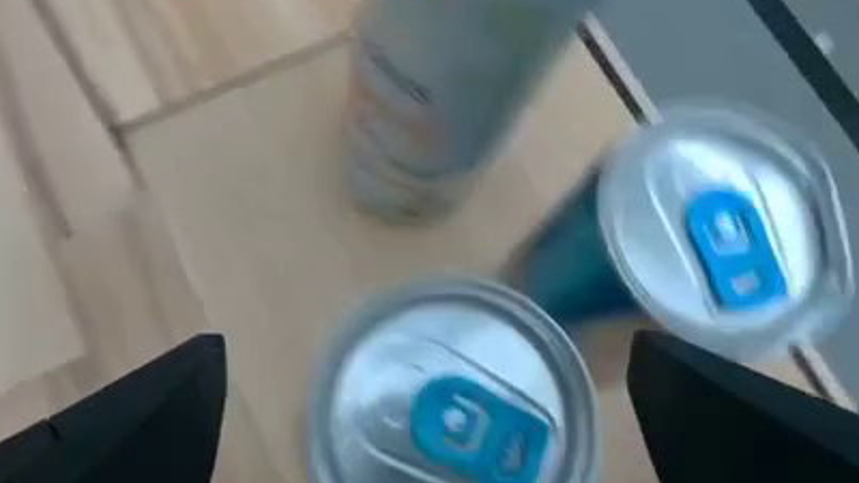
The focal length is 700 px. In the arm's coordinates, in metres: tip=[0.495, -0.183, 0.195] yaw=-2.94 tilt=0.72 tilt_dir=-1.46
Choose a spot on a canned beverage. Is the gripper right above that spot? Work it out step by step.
Canned beverage: pixel (454, 423)
Going straight down, the gripper lands at: (425, 370)
Offset right in the image ≈ 0.004 m
Offset up in the image ≈ -0.009 m
Image right, in the arm's axes = (cos(yaw), sin(yaw)) = (cos(-2.94), sin(-2.94)) = (-0.980, -0.200)
Image up, in the arm's axes = (-sin(yaw), cos(yaw)) = (0.200, -0.980)
Move = offset right × image right + offset up × image up = 0.004 × (-0.980, -0.200) + (-0.009) × (0.200, -0.980) = (-0.006, 0.008) m
Goal = tip + move = (0.495, -0.183) + (-0.006, 0.008) = (0.489, -0.175) m
Length of the move = √((-0.006)² + 0.008²) = 0.010 m
Lined up (within 0.02 m)? 0.010 < 0.02, so yes
